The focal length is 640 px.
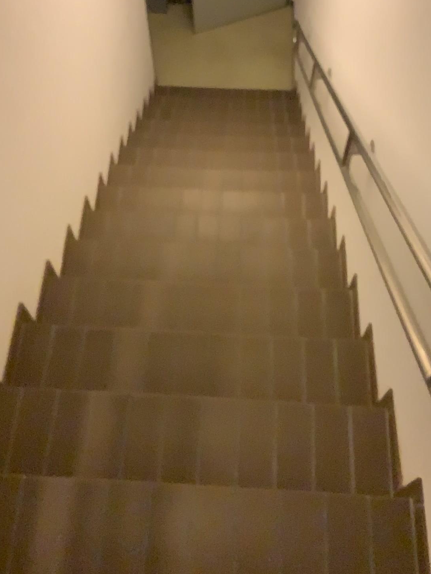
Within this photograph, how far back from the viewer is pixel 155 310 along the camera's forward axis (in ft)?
7.97

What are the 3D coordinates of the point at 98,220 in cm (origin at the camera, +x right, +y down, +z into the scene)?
(-56, -32, 307)

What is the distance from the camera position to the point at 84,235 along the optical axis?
115 inches

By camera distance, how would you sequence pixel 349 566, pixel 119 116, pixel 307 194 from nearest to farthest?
pixel 349 566
pixel 307 194
pixel 119 116

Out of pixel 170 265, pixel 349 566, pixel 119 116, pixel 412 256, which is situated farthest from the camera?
pixel 119 116

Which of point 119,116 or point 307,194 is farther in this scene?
point 119,116

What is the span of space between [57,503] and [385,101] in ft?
5.00

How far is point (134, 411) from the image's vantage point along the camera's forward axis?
1.93m

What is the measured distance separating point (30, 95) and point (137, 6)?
2689 millimetres

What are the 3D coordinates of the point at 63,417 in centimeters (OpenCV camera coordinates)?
(-45, 38, 191)

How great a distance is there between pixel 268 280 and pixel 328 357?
21.2 inches

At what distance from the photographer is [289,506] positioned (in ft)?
5.14

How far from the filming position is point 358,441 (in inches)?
72.6

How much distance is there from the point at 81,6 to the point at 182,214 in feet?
3.49

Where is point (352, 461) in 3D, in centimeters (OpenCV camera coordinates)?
(38, 49, 180)

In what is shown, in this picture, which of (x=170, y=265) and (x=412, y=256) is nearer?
(x=412, y=256)

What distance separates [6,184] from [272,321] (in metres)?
1.04

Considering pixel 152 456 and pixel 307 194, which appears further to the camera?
pixel 307 194

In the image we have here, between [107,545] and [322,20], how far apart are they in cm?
304

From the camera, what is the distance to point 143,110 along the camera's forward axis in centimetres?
472

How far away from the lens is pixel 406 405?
1659 millimetres

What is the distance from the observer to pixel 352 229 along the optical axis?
8.65 ft

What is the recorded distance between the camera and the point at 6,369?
204cm
